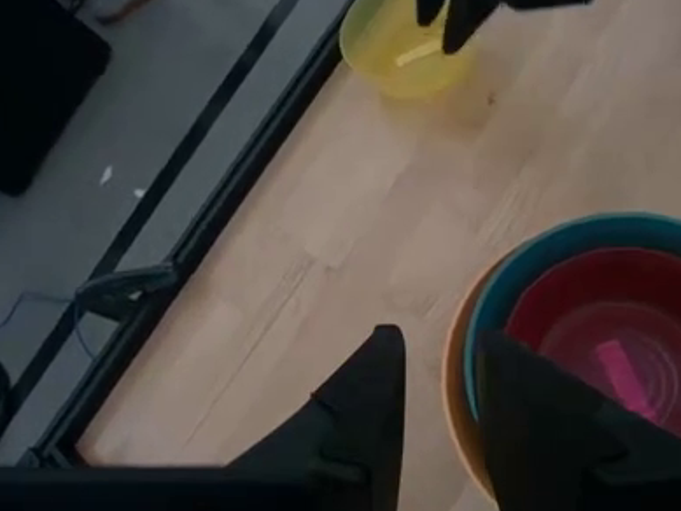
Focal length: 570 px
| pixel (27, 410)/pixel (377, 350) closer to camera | pixel (377, 350) |
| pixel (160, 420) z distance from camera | 48.6 centimetres |
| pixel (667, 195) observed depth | 36.9 centimetres |
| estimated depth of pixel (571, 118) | 42.1 centimetres |
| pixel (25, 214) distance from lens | 192.1 centimetres |
